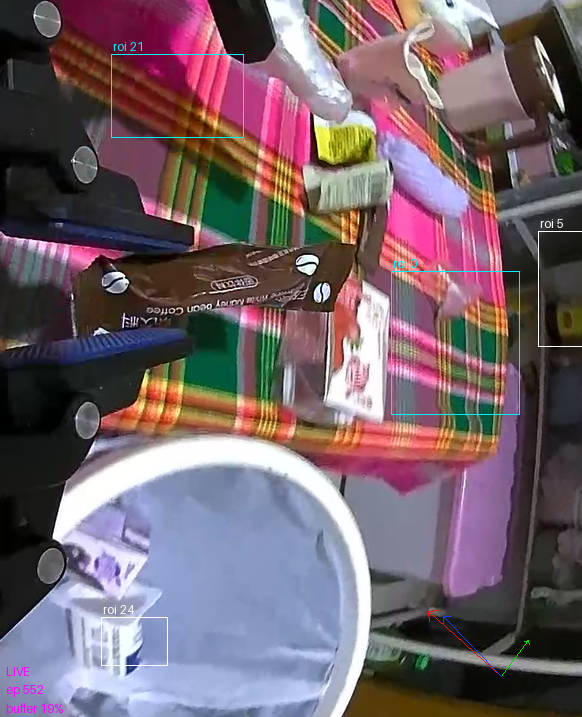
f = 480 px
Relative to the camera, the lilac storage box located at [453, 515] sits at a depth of 33.4 inches.
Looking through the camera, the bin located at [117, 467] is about 6.8 inches away.
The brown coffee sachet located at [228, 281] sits 4.9 inches from the camera.
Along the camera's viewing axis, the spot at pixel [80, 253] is 6.8 inches out.
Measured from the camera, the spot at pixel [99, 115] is 7.0 inches away.
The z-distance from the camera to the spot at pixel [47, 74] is 2.5 inches.
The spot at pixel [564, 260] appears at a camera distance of 46.5 inches.
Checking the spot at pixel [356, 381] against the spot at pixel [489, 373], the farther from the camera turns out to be the spot at pixel [489, 373].
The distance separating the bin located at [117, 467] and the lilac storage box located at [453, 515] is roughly 32.1 inches.
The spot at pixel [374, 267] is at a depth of 12.8 inches.
